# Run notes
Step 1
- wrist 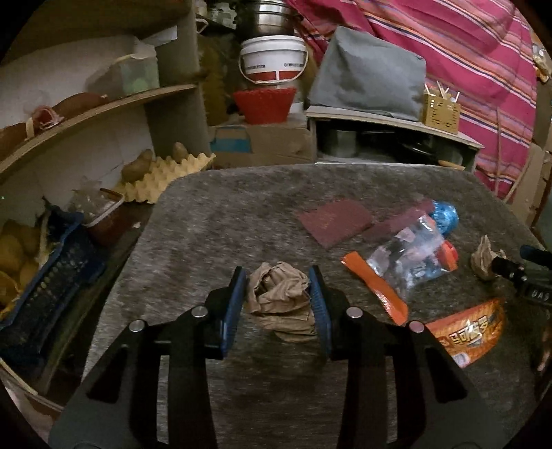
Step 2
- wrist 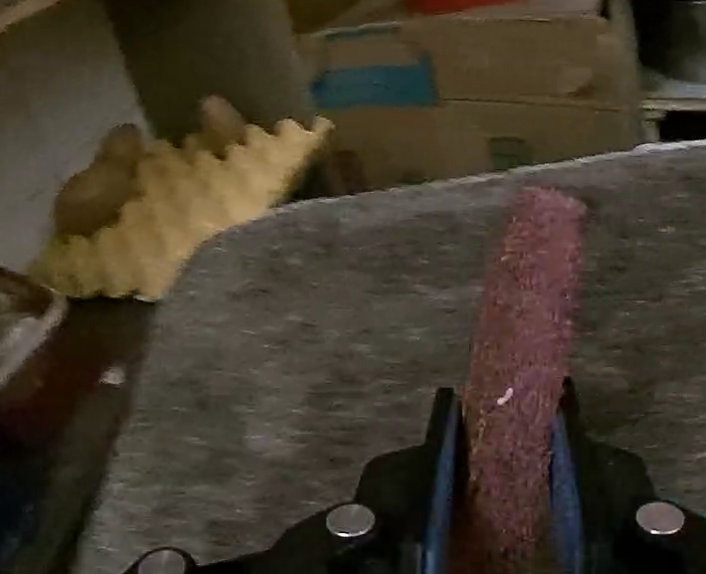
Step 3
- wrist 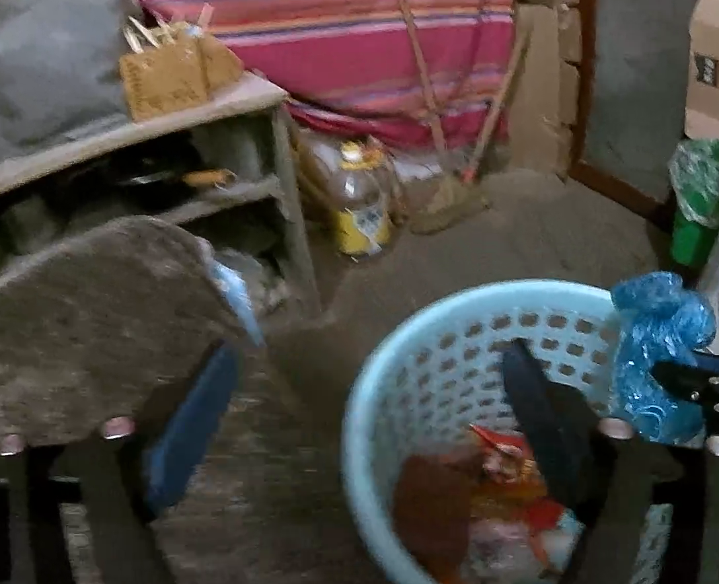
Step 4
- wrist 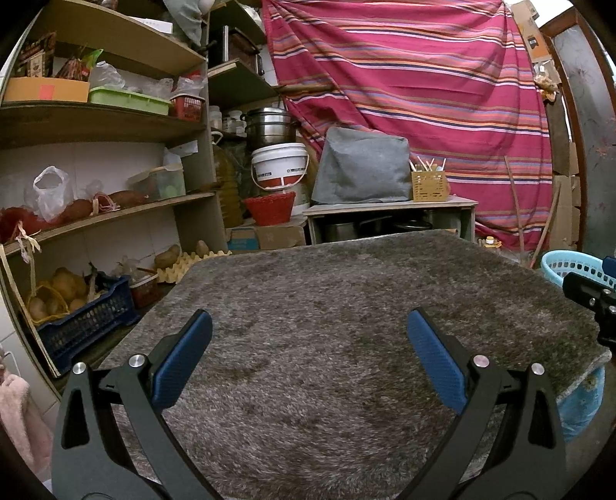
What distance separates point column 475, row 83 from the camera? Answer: 92.2 cm
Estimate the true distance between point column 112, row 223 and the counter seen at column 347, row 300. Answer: 84.7 cm
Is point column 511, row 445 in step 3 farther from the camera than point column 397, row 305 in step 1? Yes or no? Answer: Yes
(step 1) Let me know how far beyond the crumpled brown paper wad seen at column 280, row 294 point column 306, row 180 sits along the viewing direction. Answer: 23.2 cm
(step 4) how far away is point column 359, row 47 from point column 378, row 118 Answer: 48.5 cm
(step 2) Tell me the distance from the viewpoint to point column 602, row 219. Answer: 28.6 cm
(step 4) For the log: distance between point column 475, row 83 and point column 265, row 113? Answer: 129.6 cm
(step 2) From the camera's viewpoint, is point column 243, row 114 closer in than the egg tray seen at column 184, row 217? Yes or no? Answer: No
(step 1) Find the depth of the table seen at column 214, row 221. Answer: 28.0 cm
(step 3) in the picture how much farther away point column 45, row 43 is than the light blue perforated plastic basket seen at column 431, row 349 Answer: 20.6 cm
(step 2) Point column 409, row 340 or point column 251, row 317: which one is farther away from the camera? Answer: Point column 251, row 317
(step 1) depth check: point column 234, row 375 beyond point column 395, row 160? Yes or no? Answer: No
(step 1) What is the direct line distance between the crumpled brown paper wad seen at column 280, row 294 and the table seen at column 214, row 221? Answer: 19.1 cm
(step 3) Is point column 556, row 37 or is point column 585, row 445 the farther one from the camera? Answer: Point column 556, row 37
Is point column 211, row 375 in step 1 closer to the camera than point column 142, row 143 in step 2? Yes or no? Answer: Yes
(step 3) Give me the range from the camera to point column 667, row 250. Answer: 108.7 cm
